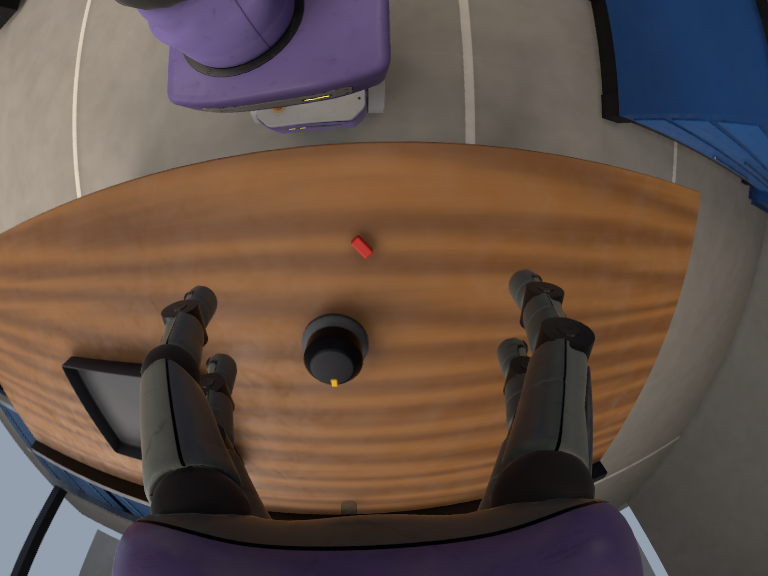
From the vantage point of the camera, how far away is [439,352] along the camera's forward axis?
1.042 ft

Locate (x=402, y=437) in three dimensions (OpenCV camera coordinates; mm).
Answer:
(25, 199, 369)

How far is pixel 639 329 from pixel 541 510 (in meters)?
0.483

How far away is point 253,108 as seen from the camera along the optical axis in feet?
1.048

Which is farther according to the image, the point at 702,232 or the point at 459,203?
the point at 702,232

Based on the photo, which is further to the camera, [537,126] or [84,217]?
[537,126]

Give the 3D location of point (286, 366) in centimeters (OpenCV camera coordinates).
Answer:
(-10.6, 8.5, 31.1)

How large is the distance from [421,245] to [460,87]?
3.415 feet

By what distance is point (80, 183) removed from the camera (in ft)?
2.995

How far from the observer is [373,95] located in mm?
847

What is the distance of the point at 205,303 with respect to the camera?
0.364 feet

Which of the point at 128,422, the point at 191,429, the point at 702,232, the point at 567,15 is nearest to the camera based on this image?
the point at 191,429

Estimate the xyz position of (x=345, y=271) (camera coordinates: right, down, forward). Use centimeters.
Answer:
(-3.5, -1.5, 27.4)

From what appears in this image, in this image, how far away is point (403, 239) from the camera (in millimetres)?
267

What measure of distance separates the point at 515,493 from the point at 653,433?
13.659ft

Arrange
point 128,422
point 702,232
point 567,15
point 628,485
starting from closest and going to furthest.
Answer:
point 128,422 → point 567,15 → point 702,232 → point 628,485

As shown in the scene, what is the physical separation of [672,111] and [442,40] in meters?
0.920

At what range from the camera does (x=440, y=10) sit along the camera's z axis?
0.822 m

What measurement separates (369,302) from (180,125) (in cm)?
123.2

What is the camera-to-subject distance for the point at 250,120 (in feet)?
3.126

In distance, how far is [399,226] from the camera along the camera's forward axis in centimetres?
26.2

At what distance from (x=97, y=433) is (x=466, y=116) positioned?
57.22 inches

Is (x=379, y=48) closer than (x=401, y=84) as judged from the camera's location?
Yes
